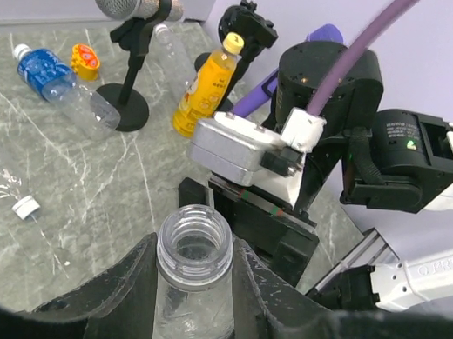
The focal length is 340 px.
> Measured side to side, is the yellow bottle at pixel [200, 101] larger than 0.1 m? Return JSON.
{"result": false}
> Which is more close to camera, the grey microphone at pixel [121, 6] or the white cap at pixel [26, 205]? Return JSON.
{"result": "grey microphone"}
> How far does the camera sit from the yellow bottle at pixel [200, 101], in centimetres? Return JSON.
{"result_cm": 61.8}
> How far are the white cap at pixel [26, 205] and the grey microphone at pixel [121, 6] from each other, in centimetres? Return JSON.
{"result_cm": 28.6}
